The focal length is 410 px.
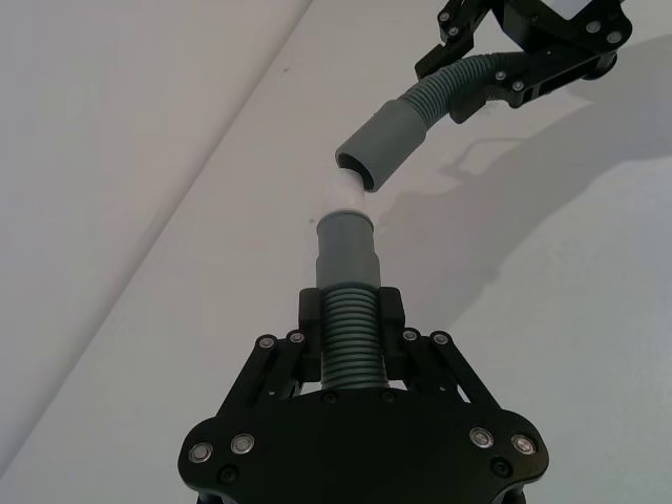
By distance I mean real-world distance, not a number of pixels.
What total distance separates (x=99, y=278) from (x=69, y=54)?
181 millimetres

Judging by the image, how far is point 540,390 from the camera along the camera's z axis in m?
0.205

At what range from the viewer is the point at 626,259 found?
0.808ft

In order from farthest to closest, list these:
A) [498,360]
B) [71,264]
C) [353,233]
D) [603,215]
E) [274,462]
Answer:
[71,264]
[603,215]
[498,360]
[353,233]
[274,462]

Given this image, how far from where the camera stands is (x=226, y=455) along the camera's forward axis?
0.083m

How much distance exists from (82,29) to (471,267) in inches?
14.09

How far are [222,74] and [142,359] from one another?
354 millimetres

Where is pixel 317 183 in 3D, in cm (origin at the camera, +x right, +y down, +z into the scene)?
(-1.5, -6.0, 35.0)

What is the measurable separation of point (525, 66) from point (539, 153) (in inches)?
6.44

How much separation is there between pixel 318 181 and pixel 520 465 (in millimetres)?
291

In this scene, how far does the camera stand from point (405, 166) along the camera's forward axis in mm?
342

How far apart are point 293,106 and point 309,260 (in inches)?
9.06

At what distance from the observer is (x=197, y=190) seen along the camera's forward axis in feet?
1.244

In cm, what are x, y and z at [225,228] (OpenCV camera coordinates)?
(-8.8, -2.1, 33.3)

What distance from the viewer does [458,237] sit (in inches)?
11.08

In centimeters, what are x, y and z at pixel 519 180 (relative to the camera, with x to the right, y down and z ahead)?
(13.8, -5.5, 30.8)

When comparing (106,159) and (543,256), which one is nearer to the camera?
(543,256)

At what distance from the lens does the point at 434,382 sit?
11.3 cm

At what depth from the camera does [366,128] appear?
0.587 feet

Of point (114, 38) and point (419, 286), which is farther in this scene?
point (114, 38)

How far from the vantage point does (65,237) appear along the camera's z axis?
0.327 m

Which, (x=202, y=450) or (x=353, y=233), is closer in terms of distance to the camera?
(x=202, y=450)

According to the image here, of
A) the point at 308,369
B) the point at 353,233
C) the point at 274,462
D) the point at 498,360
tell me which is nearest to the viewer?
the point at 274,462
